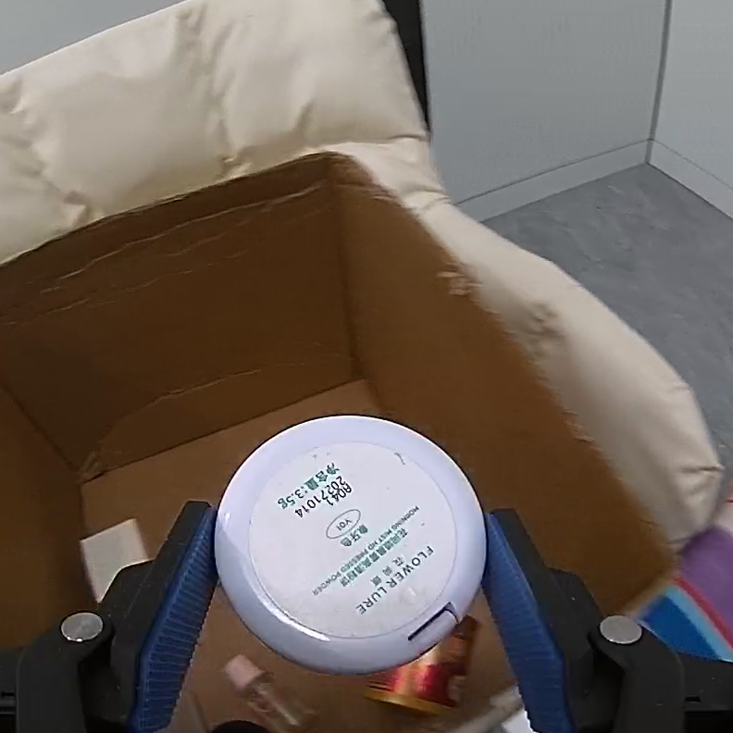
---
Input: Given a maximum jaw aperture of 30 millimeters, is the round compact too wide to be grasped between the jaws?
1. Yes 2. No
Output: 1
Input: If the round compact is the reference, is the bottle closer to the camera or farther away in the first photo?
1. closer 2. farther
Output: 2
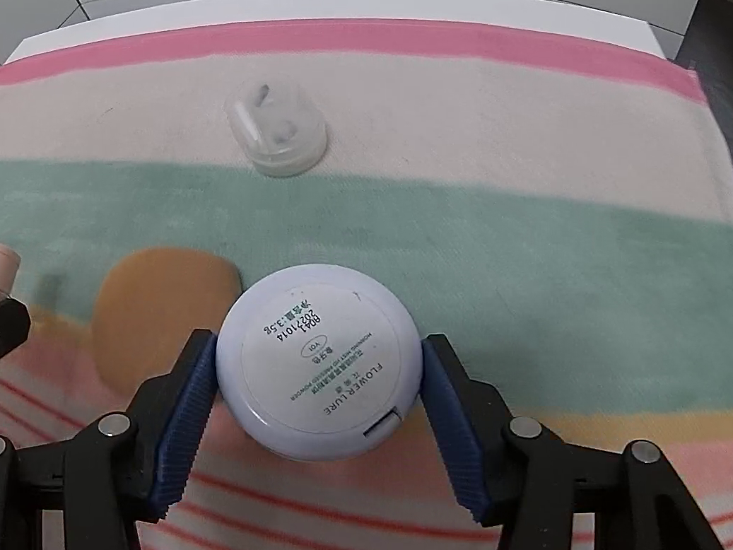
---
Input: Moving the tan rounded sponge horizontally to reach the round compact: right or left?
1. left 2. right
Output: 2
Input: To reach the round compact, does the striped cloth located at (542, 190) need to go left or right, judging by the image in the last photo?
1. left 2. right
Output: 1
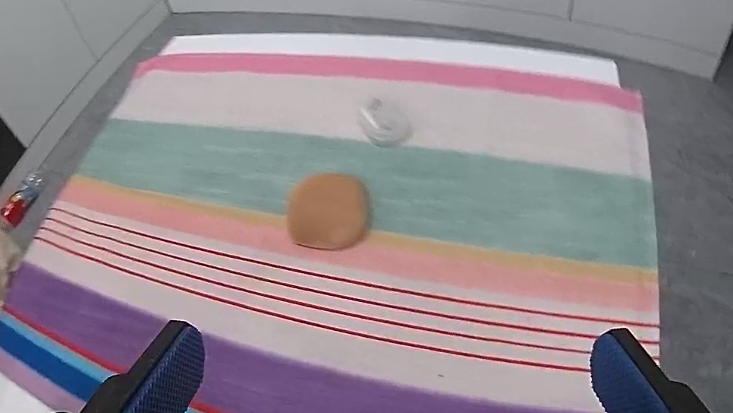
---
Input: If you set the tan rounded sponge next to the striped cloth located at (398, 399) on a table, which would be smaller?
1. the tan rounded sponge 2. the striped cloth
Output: 1
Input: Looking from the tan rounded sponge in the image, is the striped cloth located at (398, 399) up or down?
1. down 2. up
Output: 1
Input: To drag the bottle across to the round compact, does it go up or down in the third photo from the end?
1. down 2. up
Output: 2
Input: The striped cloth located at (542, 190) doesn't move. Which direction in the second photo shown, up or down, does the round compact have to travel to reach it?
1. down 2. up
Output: 2
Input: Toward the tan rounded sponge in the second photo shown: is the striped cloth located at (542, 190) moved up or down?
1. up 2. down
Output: 2
